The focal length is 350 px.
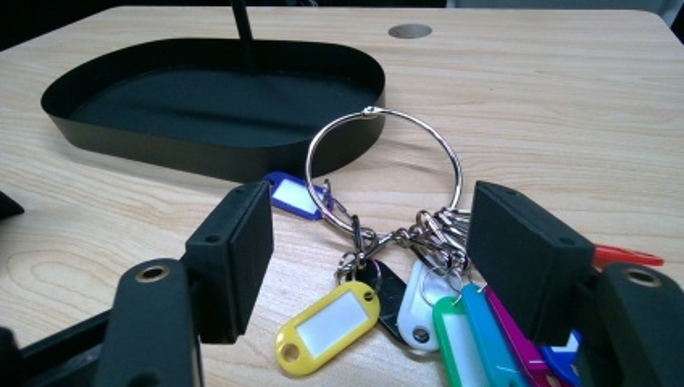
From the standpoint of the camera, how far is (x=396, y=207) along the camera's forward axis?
200 mm

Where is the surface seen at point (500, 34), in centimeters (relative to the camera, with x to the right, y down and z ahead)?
(16.9, -16.8, 37.0)

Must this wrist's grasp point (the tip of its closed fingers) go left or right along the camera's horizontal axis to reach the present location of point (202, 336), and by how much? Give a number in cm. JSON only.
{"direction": "left", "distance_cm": 3.8}

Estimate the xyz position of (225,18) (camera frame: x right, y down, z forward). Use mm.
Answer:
(-169, -255, 508)

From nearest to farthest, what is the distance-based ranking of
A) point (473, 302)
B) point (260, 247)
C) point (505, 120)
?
point (260, 247)
point (473, 302)
point (505, 120)

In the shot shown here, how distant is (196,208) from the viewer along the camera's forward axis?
8.44 inches

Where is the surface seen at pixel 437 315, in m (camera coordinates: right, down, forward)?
(0.039, 0.049, 0.141)

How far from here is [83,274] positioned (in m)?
0.185

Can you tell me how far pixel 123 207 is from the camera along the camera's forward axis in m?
0.222

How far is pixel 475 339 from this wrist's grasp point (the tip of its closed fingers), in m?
0.066

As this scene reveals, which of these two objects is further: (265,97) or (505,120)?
(265,97)

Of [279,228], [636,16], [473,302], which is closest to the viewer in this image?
[473,302]

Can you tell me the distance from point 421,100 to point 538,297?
234mm

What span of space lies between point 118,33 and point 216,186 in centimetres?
43.2

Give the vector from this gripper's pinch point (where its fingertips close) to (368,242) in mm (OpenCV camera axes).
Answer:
(5, 18, 63)

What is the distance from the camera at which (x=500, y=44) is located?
35.2 centimetres

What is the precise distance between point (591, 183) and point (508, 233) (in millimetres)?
157

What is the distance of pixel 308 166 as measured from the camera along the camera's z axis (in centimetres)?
19.0

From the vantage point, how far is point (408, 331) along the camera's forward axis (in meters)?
0.140

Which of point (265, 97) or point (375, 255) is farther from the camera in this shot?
point (265, 97)

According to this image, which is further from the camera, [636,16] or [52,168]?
[636,16]

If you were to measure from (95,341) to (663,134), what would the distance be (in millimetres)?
307

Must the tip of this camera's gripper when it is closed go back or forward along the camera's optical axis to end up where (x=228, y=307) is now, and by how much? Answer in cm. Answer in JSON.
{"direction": "back", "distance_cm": 4.0}

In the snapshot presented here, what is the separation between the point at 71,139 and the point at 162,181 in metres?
0.101

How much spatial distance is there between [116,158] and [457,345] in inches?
10.38

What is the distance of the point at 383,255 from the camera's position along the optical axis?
0.574 ft

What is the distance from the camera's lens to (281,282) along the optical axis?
170 mm
